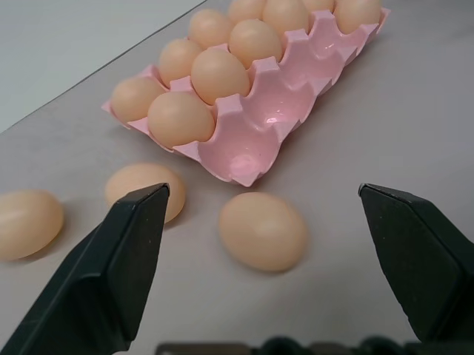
How far back from the lens is the light orange-brown egg near (219, 75)? Measure in inches.
7.6 inches
Not the length, the width: how wide is the light orange-brown egg near (219, 75)? Measure in inches.
1.5 inches
